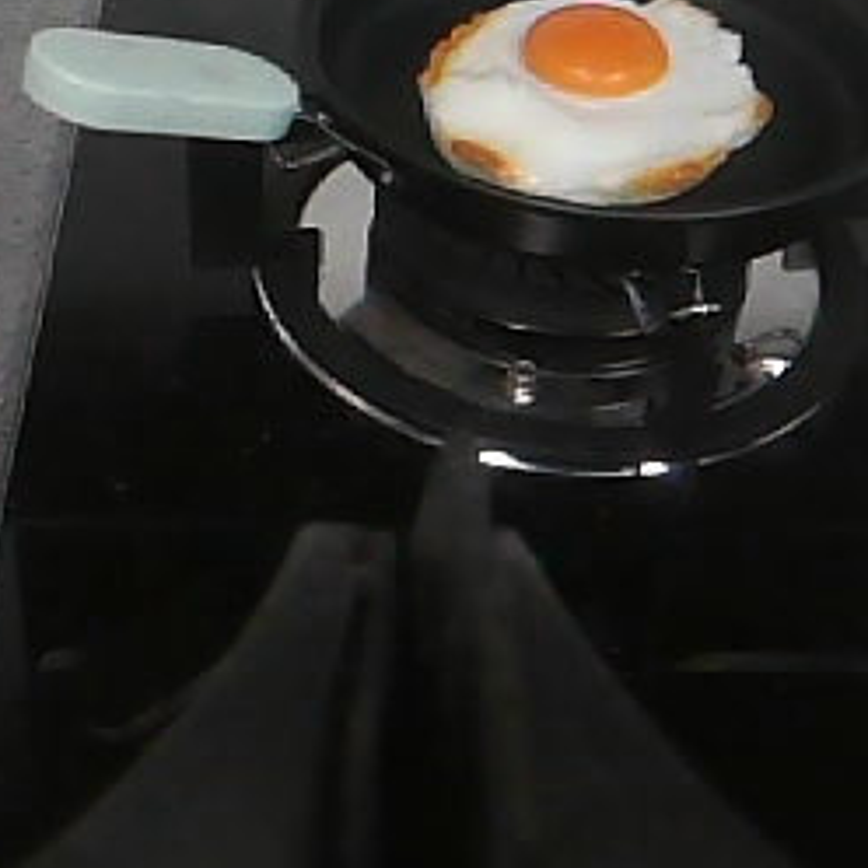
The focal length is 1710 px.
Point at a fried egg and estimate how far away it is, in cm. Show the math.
Pixel: (593, 92)
Endpoints: (421, 90), (771, 105)
Size in pixels = √((771 - 421)² + (105 - 90)²) = 350 px
Real size ≈ 9.3 cm
Depth = focal length × real size / size in pixels = 1710 × 9.3 / 350 = 45.4 cm
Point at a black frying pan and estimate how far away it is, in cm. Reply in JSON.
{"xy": [848, 103], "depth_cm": 44.7}
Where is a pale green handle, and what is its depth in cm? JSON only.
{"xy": [155, 85], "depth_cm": 36.8}
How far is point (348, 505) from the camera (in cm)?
44.0
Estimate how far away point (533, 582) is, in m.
0.111
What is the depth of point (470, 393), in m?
0.444
